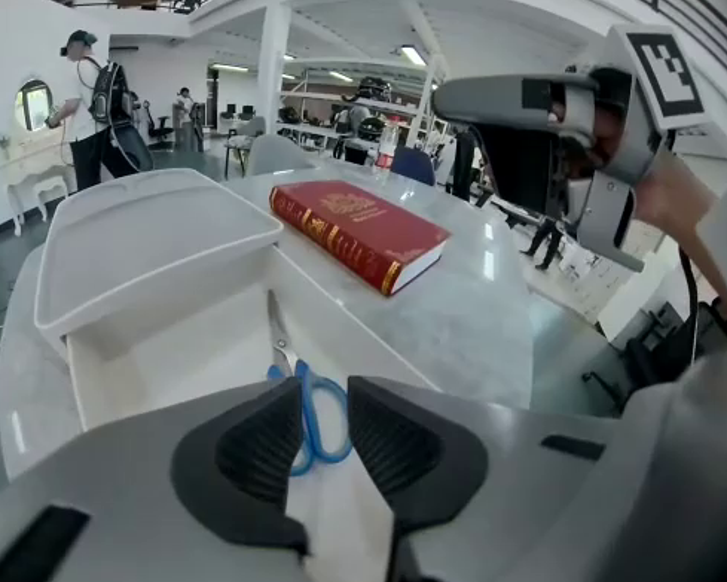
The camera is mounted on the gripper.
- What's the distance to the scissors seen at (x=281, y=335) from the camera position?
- It's 7.3 inches away.
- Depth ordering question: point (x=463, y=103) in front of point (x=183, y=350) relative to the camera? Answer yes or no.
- yes
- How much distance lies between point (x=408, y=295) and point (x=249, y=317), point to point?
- I get 7.7 inches.
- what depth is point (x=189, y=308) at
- Roughly 5.7 inches.
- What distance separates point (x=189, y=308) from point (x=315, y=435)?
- It comes to 5.2 inches.
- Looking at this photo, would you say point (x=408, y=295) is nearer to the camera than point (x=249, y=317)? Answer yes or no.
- no
